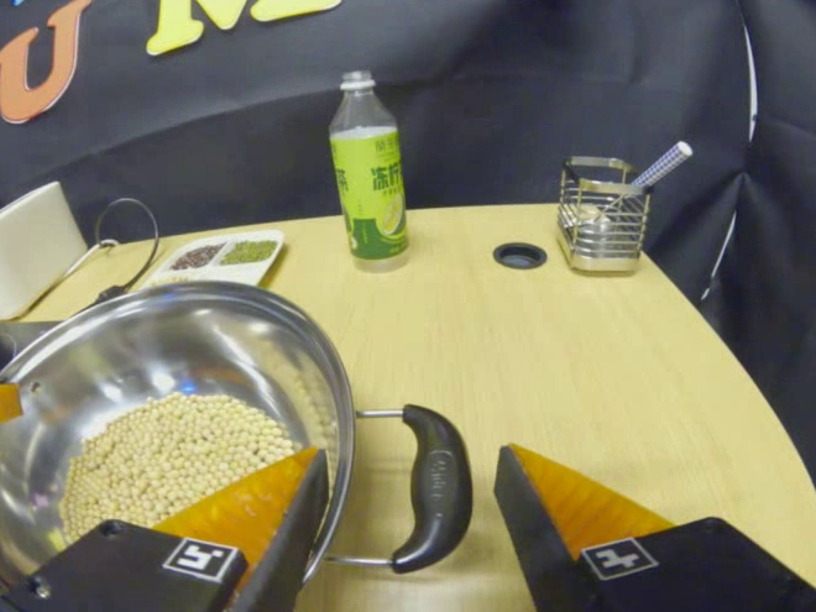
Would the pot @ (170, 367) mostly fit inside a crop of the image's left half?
Yes
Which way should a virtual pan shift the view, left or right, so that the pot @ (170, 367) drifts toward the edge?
Right
